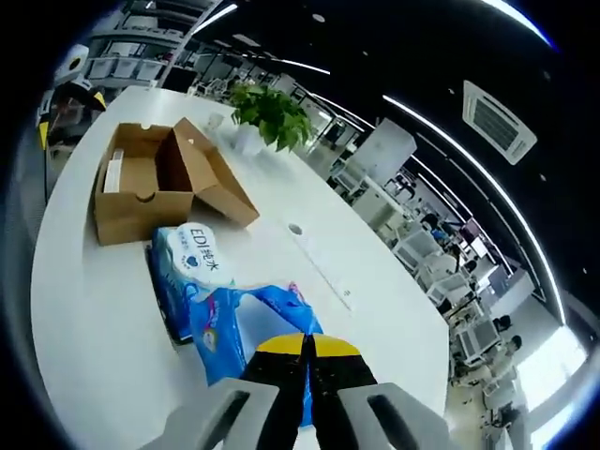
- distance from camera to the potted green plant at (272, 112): 0.592 metres
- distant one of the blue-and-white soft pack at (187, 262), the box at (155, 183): the box
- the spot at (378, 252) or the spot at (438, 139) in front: the spot at (378, 252)
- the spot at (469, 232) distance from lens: 2.396 metres
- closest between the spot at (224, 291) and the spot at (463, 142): the spot at (224, 291)
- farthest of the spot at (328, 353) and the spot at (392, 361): the spot at (392, 361)
